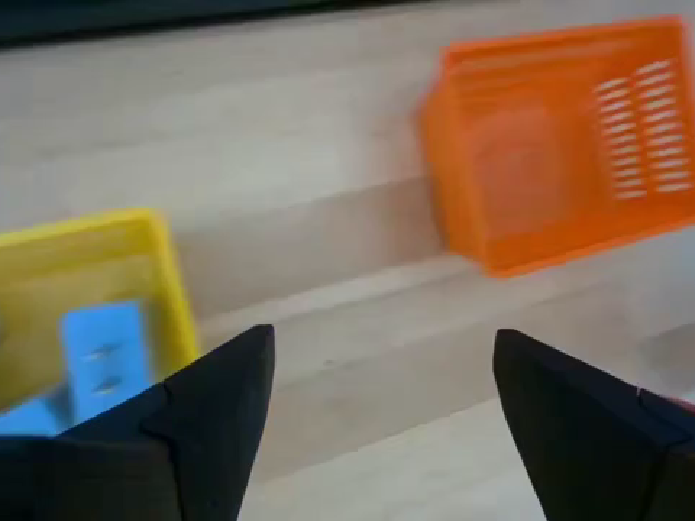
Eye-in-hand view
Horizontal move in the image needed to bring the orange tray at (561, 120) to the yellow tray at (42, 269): left.
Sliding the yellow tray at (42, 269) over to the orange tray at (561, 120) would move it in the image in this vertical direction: up.
